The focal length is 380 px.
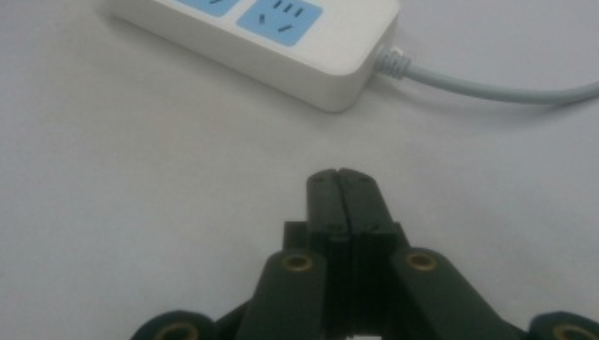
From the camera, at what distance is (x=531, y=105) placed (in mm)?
209

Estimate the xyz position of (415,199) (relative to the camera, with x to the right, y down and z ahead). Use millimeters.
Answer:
(55, 14, 179)

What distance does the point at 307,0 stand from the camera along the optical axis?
0.20m

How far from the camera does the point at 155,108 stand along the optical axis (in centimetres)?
20.2

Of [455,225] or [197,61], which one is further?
[197,61]

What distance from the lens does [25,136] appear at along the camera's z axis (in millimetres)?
192

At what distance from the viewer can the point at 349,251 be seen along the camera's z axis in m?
0.08

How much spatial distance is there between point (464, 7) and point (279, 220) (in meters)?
0.19

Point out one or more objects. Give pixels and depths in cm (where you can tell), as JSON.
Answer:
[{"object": "cord", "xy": [537, 96]}, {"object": "strip", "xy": [249, 21], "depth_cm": 19.4}]

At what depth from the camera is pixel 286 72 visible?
19.2 cm

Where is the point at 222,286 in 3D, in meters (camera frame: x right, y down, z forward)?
(-0.032, 0.049, 0.157)

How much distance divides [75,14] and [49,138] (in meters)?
0.09

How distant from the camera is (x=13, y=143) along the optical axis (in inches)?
7.45

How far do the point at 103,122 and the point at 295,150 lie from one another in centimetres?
10.0

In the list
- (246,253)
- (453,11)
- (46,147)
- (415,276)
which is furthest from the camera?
(453,11)

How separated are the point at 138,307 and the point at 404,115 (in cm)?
15.6

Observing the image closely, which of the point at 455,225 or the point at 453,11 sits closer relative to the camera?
the point at 455,225

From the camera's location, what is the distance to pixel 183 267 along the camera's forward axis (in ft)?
0.53
